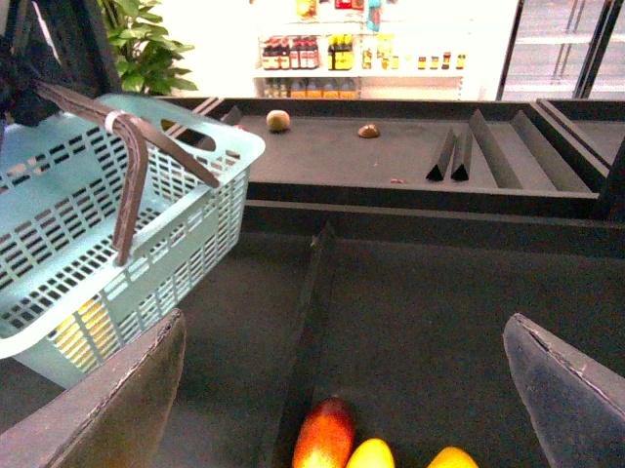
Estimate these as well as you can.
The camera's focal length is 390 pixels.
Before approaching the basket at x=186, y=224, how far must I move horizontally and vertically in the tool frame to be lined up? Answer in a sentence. It's 147 mm to the left and 129 mm down in the gripper's frame.
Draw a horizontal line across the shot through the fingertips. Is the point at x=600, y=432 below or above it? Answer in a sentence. The point at x=600, y=432 appears below the fingertips in the shot.
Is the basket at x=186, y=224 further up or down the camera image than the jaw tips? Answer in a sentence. In the camera image, the basket at x=186, y=224 appears further up.
